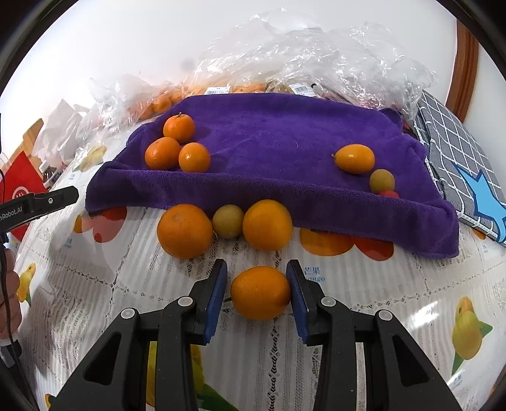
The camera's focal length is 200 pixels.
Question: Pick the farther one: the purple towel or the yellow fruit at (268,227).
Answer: purple towel

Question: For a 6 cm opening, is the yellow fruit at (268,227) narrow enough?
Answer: yep

